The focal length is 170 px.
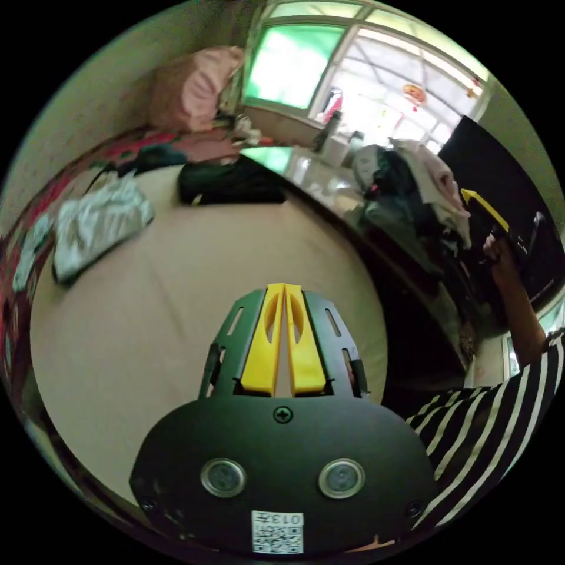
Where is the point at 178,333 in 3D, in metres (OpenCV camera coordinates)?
(-0.234, 0.102, 0.305)

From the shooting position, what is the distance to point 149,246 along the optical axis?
0.368 metres

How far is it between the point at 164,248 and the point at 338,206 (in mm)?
636

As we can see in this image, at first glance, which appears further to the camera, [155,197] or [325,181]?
[325,181]

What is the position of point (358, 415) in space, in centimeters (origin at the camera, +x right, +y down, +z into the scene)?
(2.5, 4.4, 4.3)

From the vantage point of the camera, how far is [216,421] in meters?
0.042

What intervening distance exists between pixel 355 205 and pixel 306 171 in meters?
0.290

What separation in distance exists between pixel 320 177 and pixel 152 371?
960 mm

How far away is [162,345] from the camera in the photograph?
281 mm

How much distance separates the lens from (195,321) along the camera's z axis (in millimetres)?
331

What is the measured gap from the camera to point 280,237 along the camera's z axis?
0.510 m

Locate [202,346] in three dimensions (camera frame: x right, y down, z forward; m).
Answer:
(-0.177, 0.126, 0.313)

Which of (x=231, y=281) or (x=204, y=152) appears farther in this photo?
(x=204, y=152)

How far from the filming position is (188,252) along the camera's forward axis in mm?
399

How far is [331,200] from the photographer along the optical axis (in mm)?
611

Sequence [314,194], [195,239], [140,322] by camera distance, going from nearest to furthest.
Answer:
[140,322]
[195,239]
[314,194]

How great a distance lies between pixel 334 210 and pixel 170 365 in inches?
27.33

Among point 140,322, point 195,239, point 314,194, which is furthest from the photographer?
point 314,194

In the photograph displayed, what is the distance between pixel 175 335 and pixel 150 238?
30.7 cm

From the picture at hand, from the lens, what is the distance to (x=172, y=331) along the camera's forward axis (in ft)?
0.997

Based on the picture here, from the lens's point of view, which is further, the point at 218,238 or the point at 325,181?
the point at 325,181

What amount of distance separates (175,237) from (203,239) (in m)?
0.091

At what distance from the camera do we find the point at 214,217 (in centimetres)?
47.6
